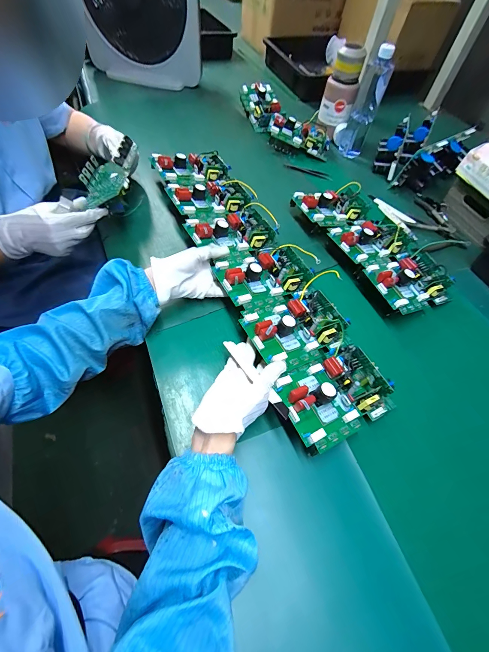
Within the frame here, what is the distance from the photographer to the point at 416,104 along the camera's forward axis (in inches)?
42.69

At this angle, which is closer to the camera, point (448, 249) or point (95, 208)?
point (95, 208)

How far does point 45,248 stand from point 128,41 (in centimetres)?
110.8

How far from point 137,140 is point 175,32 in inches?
21.85

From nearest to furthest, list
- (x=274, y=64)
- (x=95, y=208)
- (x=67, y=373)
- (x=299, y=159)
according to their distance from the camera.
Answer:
(x=67, y=373) → (x=95, y=208) → (x=299, y=159) → (x=274, y=64)

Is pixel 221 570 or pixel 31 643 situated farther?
pixel 221 570

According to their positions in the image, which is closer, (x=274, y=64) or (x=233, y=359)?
(x=233, y=359)

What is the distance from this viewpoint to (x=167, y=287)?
45.0 cm

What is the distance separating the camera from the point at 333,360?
0.431 metres

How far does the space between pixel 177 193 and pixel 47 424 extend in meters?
0.958

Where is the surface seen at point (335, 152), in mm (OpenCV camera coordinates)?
(263, -502, 841)

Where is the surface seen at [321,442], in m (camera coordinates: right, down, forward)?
(0.095, 0.144, 0.360)

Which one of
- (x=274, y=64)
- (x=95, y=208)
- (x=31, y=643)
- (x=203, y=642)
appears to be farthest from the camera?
(x=274, y=64)

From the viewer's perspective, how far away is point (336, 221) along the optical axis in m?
0.624

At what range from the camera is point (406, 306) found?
1.636 ft

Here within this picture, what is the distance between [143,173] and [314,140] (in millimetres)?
476

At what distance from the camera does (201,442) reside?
0.330 metres

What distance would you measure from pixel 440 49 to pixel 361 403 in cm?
143.3

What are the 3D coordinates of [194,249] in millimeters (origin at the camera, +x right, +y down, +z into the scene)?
(-81, -124, 469)

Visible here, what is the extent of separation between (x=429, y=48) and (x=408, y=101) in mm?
242

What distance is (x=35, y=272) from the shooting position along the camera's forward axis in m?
0.610

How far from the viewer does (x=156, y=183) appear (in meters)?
0.685

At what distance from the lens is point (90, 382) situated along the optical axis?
1.110m
